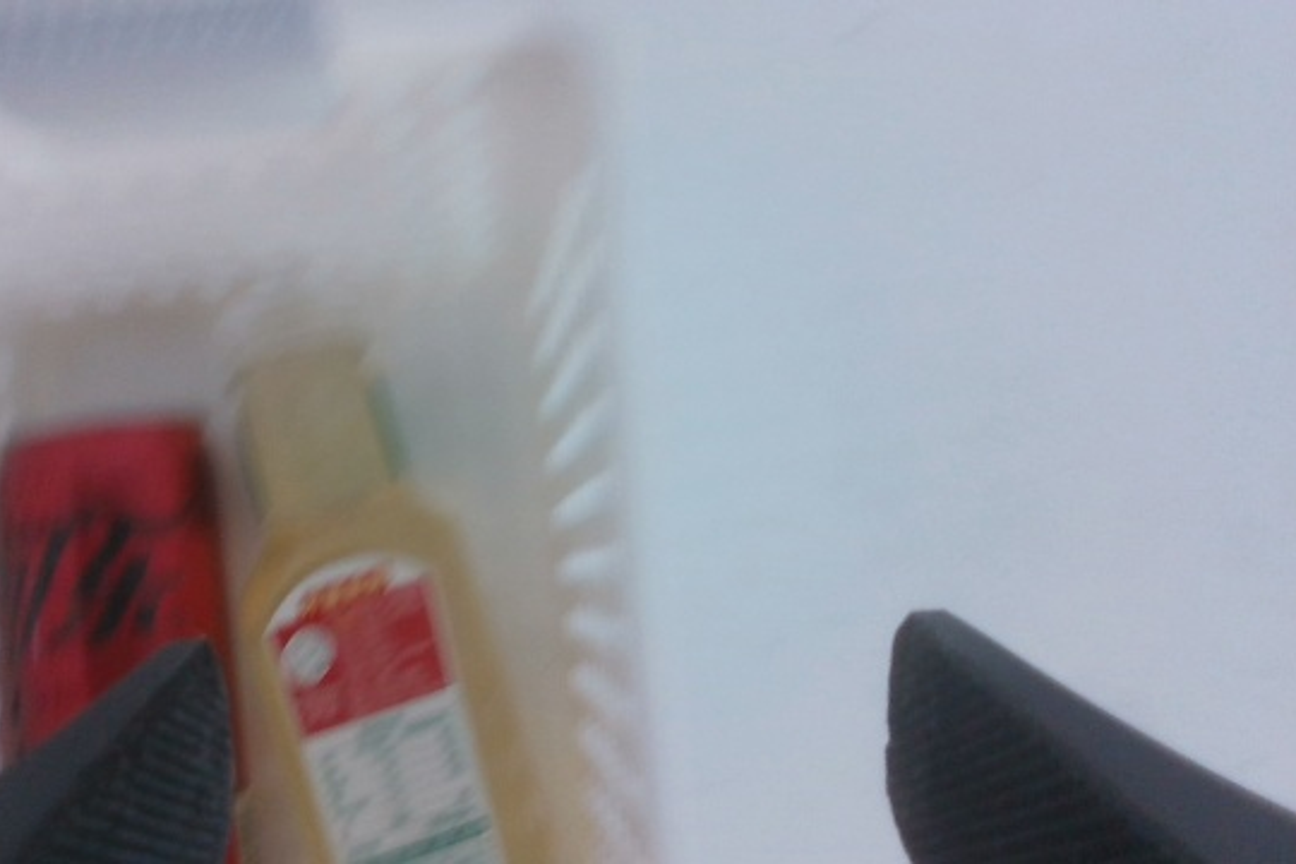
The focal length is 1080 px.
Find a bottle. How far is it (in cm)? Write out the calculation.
Location: (363, 627)
Edge pixels: (246, 657), (474, 590)
Size in the image = √((474 − 246)² + (657 − 590)²) = 238 px
Physical size ≈ 5.8 cm
Distance = focal length × physical size / size in the image = 1080 × 5.8 / 238 = 26.3 cm
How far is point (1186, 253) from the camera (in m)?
0.355
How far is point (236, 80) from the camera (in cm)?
24.1
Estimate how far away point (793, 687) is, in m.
0.337
